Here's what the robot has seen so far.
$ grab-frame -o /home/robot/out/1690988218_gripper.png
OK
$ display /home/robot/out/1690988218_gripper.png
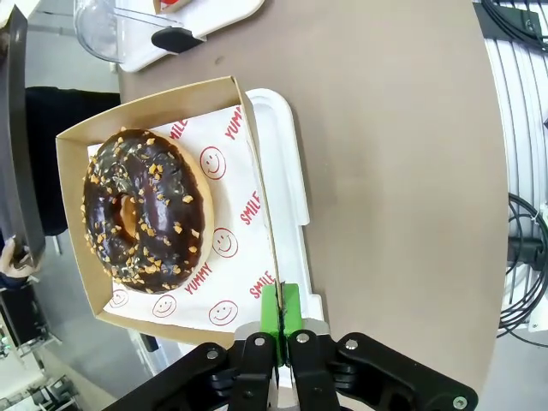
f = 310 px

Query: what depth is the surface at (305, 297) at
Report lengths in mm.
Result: 423 millimetres
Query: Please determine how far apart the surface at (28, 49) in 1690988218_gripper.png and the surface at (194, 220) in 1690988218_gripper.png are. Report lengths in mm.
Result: 4017 millimetres
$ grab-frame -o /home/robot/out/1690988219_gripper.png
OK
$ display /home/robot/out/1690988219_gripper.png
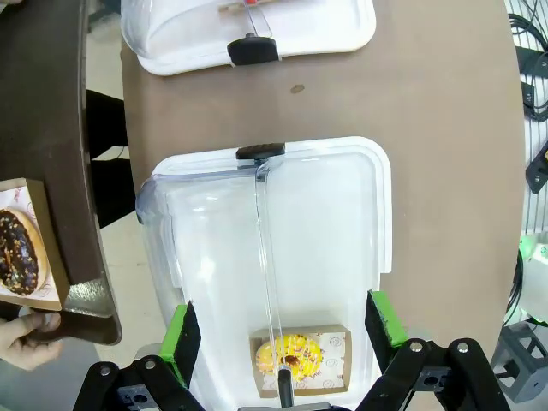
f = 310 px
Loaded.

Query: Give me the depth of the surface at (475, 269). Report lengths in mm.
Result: 410 millimetres
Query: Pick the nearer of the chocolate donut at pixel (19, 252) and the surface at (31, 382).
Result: the chocolate donut at pixel (19, 252)
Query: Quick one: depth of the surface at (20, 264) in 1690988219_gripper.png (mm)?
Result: 219 millimetres
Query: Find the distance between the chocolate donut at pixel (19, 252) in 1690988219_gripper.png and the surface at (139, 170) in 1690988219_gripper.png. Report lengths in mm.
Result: 216 millimetres
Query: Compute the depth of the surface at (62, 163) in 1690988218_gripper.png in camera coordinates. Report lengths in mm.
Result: 199 millimetres
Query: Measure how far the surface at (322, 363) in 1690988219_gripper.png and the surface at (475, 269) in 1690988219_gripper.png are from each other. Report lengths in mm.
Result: 283 millimetres
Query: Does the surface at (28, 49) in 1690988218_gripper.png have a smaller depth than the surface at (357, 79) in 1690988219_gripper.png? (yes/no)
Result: no
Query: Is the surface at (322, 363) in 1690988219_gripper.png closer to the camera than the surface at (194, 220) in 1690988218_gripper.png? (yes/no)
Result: no
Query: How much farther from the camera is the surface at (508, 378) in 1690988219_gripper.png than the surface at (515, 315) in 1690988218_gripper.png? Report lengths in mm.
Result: 922 millimetres
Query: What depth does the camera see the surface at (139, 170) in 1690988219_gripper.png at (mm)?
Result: 404 millimetres
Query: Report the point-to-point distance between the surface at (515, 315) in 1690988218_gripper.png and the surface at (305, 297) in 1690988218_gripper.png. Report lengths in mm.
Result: 383 millimetres
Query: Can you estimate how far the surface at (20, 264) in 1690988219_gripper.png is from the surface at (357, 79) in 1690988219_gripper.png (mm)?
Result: 431 millimetres
